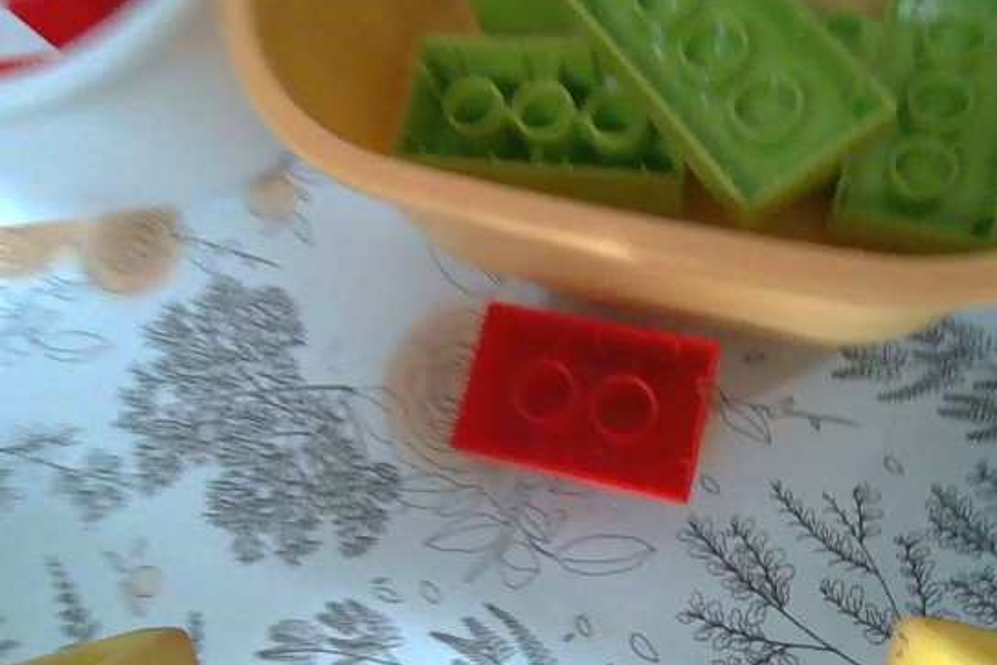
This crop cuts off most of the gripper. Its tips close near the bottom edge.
1. With a tolerance of 30 millimetres, is the gripper pointed at the lime-green lego at x=522, y=112?
No
2. Measure the gap from the fingertips to the red lego at x=588, y=399. In mm, please. Roughly is fine.
59 millimetres
3. Which way is the orange container at x=327, y=22 from the gripper, left or right?
Left
4. how much further forward from fingertips to the lime-green lego at x=522, y=112
In mm, please. Roughly is fine.
98 millimetres
5. how far till the fingertips are even with the orange container at x=327, y=22
In mm, please. Roughly is fine.
90 millimetres
